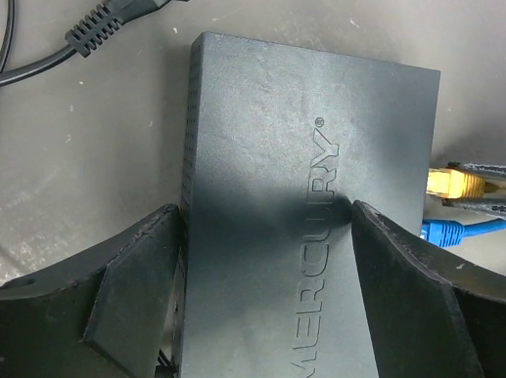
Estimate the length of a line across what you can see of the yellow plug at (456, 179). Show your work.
True size ~ 1.3 cm
Edge pixels: (456, 170), (456, 197)
Size in pixels = 197 - 170 = 27 px
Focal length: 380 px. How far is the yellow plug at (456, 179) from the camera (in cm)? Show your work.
Depth = focal length * true size / size in pixels = 380 * 1.3 / 27 = 18.3 cm
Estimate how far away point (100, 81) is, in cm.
14.1
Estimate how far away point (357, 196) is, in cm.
15.1
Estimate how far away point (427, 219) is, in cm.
18.8
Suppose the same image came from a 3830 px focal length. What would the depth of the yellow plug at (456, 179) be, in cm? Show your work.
Depth = focal length * true size / size in pixels = 3830 * 1.3 / 27 = 184.4 cm
